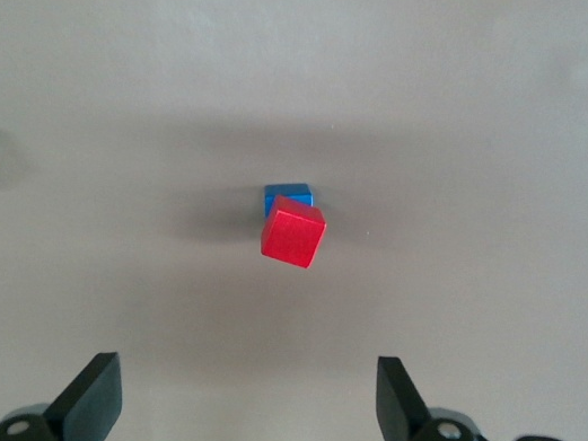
> Which ways, and how much each, should the gripper shift so its fingertips land on the blue block at [297, 192], in inches?
Right: 1.2 in, then up: 1.5 in, then forward: 12.3 in
> How far past the fingertips, in the pointing direction, is the red block at [295, 227], in inches?
~9.6 in
> Which way, and how far, should the hand shift sideways to be centered on the red block at [295, 227], in inches?
Right: 1.0 in
> wrist cam says up or down from the gripper's centerline for the red block at [295, 227]?
Up
